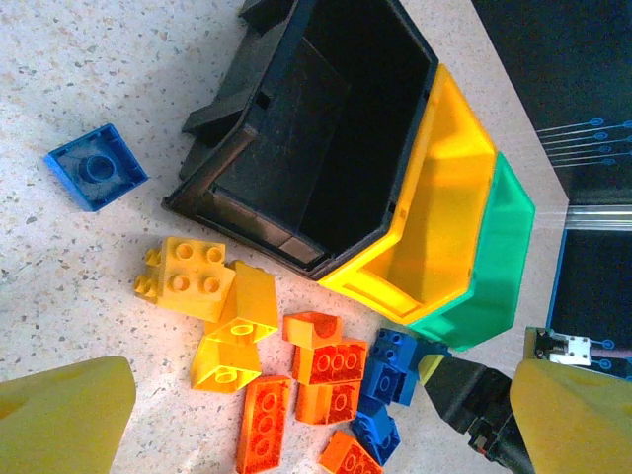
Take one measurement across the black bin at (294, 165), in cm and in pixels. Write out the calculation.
Real size ≈ 12.9 cm
Opposite edges: (226, 76), (406, 165)
Size in pixels = √((406 - 226)² + (165 - 76)²) = 201 px
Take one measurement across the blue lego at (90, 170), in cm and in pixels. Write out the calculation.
Real size ≈ 3.3 cm
Opposite edges: (66, 187), (126, 147)
Size in pixels = √((126 - 66)² + (187 - 147)²) = 72 px
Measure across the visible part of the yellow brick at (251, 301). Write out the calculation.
Real size ≈ 4.8 cm
Opposite edges: (234, 343), (264, 271)
Size in pixels = √((264 - 234)² + (343 - 271)²) = 78 px
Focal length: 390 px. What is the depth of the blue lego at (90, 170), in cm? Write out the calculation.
Depth = focal length · real size / size in pixels = 390 · 3.3 / 72 = 17.9 cm
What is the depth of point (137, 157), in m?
0.216
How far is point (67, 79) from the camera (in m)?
0.191
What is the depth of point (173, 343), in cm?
23.4
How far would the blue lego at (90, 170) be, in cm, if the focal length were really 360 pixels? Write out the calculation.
Depth = focal length · real size / size in pixels = 360 · 3.3 / 72 = 16.5 cm
